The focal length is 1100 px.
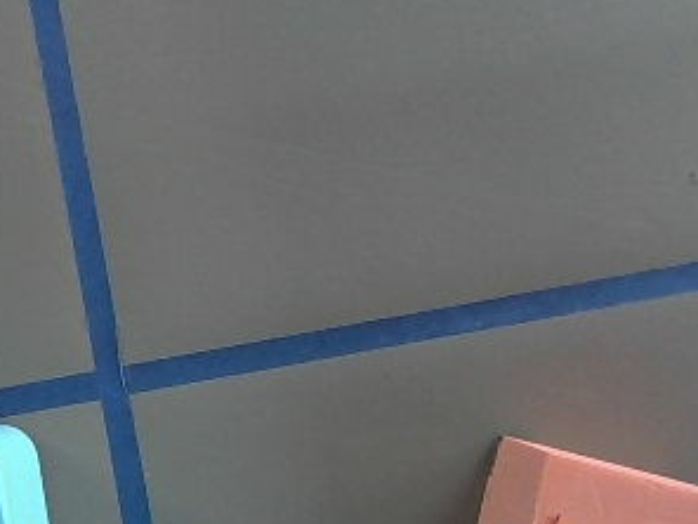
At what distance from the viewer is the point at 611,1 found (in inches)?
15.30

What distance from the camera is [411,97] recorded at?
0.379 m

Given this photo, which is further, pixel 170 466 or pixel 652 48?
pixel 652 48

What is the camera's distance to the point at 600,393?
1.252 feet

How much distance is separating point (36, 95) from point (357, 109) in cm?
10.9

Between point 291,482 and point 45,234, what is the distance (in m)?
0.118

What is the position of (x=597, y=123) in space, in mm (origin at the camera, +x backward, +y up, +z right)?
(-386, 46, 83)

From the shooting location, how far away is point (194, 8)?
372mm

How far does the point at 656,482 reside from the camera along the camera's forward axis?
323 millimetres

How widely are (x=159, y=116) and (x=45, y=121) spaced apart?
38 mm

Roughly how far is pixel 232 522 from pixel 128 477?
3.8cm

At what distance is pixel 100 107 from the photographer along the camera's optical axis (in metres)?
0.367

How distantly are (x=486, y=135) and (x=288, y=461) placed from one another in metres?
0.129

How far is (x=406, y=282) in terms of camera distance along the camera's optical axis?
0.376 meters

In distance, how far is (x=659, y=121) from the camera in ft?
1.274

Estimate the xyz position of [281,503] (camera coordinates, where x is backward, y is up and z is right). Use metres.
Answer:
(-0.367, -0.081, -0.023)

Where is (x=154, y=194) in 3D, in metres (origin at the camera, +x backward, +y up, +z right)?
(-0.367, 0.023, -0.066)

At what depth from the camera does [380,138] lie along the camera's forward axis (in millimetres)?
377

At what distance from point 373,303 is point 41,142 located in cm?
12.5

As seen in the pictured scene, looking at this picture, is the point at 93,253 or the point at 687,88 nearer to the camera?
the point at 93,253

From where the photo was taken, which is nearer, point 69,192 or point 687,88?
point 69,192
